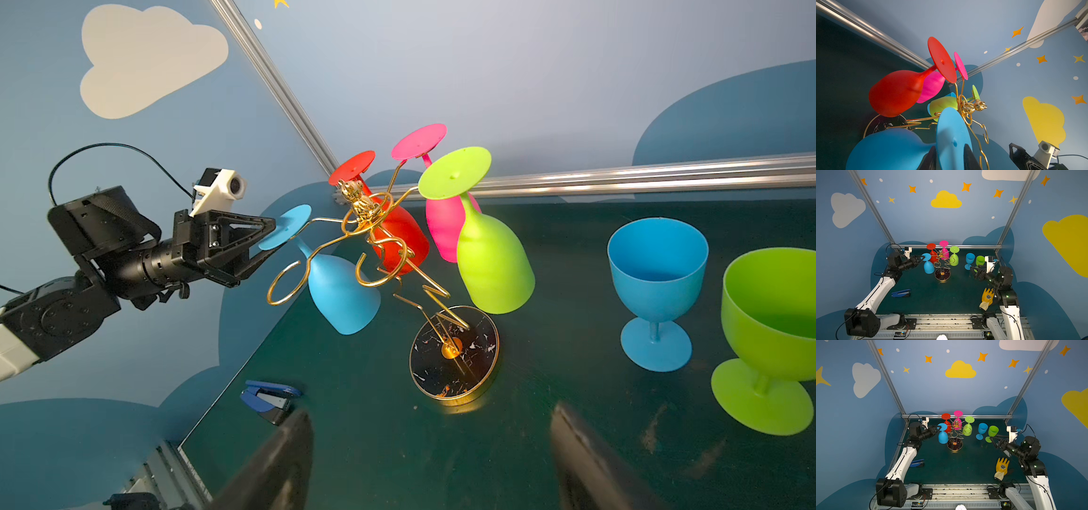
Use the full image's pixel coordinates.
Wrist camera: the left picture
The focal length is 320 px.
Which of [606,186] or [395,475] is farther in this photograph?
[606,186]

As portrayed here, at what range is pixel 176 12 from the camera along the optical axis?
69.6 centimetres

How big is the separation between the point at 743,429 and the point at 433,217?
40.1cm

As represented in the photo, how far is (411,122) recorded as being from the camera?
718mm

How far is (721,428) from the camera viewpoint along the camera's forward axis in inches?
12.66

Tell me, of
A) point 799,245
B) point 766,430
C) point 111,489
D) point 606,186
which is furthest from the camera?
point 111,489

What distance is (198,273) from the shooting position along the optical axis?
0.383 metres

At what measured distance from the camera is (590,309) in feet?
1.541

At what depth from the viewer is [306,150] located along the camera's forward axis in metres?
0.944

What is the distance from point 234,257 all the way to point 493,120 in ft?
1.637

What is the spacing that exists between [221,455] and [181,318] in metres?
0.300

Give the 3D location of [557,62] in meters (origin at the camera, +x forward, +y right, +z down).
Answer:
(0.476, 0.236, -0.284)

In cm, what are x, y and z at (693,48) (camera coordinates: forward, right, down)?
(38.1, 37.4, -25.2)

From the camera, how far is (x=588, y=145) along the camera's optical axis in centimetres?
54.0

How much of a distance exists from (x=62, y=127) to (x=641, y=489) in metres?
0.895

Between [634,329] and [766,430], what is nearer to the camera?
[766,430]

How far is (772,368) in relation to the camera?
249 mm

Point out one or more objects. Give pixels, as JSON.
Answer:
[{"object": "gold wire wine glass rack", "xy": [362, 211]}]
